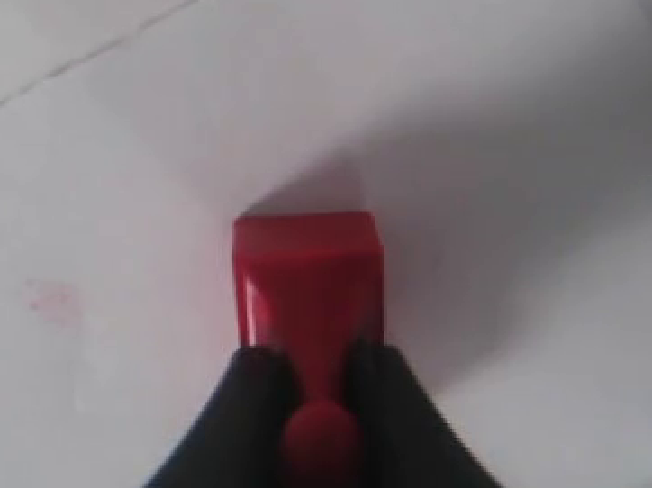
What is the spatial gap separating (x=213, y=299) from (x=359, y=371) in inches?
1.60

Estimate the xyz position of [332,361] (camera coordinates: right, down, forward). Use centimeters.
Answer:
(0.1, 1.4, 11.1)

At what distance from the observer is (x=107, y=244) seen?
13.7 cm

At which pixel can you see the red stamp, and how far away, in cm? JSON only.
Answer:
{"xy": [307, 272], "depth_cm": 11.1}

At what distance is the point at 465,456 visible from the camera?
91mm

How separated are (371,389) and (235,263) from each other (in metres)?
0.025

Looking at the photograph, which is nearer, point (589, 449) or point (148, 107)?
point (148, 107)

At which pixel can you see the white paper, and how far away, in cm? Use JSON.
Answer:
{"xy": [541, 144], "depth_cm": 13.5}

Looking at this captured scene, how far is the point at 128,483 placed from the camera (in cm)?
15.3

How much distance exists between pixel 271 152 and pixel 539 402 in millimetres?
62

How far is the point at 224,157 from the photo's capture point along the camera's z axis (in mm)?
133

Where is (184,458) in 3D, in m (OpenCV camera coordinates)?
(-0.014, 0.021, 0.090)

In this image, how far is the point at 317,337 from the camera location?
0.111 meters

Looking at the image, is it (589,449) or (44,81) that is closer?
(44,81)

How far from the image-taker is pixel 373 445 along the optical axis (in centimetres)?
9.4

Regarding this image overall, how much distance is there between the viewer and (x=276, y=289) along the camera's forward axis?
4.37 inches

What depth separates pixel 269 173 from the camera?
0.442ft

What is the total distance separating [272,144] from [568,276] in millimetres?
52
